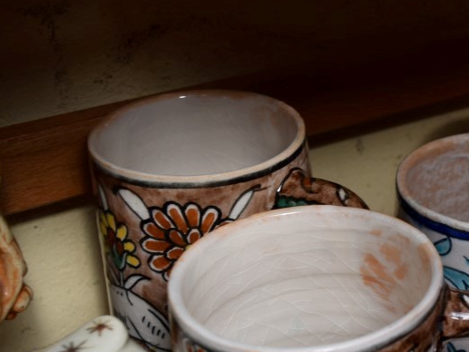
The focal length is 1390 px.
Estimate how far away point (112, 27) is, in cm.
55.3
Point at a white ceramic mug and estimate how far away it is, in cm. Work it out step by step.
Location: (190, 188)
Edge pixels: (106, 269), (278, 101)
Apparent span = sqrt((278 - 106)^2 + (269 - 101)^2) = 240 px
Real span ≈ 8.8 cm
Depth = focal length * real span / apparent span = 1390 * 8.8 / 240 = 51.0 cm
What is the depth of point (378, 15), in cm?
62.5
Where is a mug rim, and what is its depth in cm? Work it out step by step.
Location: (307, 351)
Edge pixels: (170, 309), (441, 278)
Apparent span = sqrt((441 - 170)^2 + (309 - 278)^2) = 273 px
Real span ≈ 8.3 cm
Depth = focal length * real span / apparent span = 1390 * 8.3 / 273 = 42.3 cm
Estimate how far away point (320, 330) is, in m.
0.507
